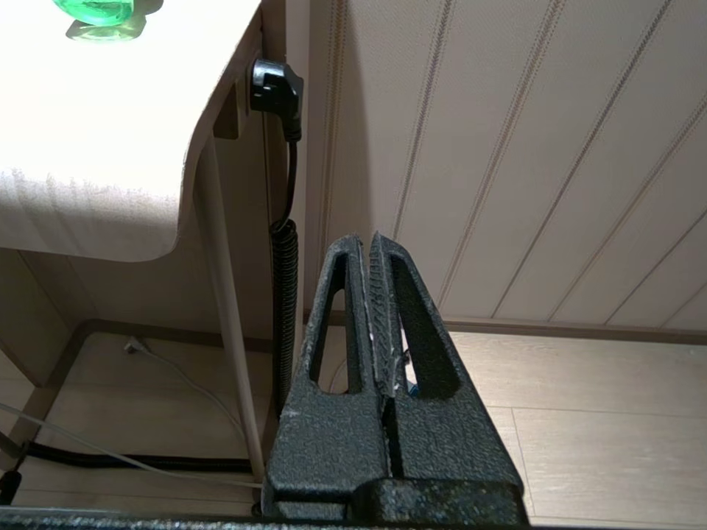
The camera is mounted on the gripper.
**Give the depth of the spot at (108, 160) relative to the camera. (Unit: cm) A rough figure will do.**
That's 19 cm.

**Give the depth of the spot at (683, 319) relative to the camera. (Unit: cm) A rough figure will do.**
Maybe 97 cm.

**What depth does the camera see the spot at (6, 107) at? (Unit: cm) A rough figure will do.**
21 cm.

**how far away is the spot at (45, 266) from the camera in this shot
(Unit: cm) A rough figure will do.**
75 cm.

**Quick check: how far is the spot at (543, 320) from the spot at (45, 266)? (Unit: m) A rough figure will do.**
Close to 0.93 m.

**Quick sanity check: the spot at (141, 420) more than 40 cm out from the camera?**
Yep.

